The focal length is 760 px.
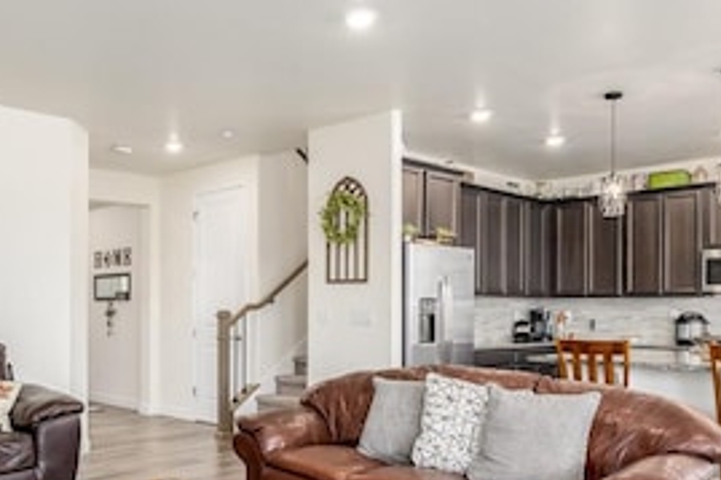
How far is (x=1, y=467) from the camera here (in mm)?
4004

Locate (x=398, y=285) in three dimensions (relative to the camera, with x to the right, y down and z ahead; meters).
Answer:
(0.25, 0.36, 5.67)

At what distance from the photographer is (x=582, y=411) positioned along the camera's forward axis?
10.8ft

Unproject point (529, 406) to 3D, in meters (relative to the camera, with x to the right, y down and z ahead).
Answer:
(0.72, 0.74, 3.36)

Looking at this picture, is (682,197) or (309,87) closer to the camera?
(309,87)

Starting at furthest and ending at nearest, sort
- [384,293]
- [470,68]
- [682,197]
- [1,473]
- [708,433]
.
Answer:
1. [682,197]
2. [384,293]
3. [470,68]
4. [1,473]
5. [708,433]

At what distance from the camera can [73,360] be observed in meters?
5.98

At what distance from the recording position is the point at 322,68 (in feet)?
15.6

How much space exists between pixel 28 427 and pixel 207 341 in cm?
350

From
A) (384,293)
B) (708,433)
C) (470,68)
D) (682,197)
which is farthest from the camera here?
(682,197)

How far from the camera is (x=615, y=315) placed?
8.22 meters

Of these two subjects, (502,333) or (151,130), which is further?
(502,333)

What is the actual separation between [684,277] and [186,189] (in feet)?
16.5

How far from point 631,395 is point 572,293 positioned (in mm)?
4727

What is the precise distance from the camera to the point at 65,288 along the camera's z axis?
5.81 metres

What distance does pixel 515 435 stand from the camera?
329 centimetres

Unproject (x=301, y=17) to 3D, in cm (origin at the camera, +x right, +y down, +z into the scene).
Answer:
(-32, -111, 394)

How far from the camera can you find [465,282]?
250 inches

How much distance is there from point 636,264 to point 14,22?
6.03 m

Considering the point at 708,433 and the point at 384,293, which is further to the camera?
the point at 384,293

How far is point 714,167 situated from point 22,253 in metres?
6.31

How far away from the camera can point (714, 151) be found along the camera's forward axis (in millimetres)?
7352

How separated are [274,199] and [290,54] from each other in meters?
2.99
